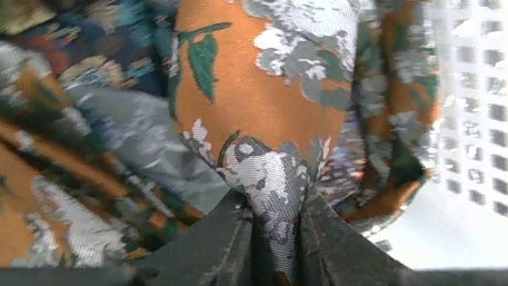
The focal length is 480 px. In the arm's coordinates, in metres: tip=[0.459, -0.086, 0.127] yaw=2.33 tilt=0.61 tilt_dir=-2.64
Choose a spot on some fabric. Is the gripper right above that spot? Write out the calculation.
Fabric: pixel (58, 100)
Going straight down, the gripper lands at: (275, 184)
Gap right in the image: about -0.076 m
Gap up in the image: about 0.016 m
Image right, in the arm's axes = (cos(yaw), sin(yaw)) = (cos(2.33), sin(2.33)) = (-0.688, 0.725)
Image up, in the arm's axes = (-sin(yaw), cos(yaw)) = (-0.725, -0.688)
Move = gap right * image right + gap up * image up = -0.076 * (-0.688, 0.725) + 0.016 * (-0.725, -0.688) = (0.041, -0.066) m
New position = tip + move = (0.459, -0.086) + (0.041, -0.066) = (0.500, -0.152) m
Length of the move = sqrt(0.041^2 + (-0.066)^2) = 0.078 m
Lined up (within 0.02 m)? 0.078 >= 0.02, so no
